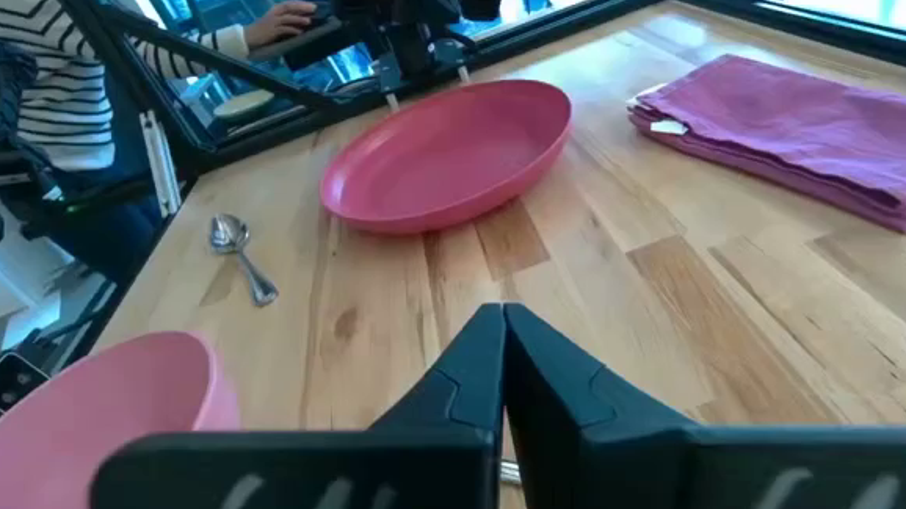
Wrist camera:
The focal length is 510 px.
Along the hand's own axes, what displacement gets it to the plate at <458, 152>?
0.8cm to the left, 4.8cm down, 43.5cm forward
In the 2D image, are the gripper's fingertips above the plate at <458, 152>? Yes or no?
No
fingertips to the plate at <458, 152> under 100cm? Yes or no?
Yes
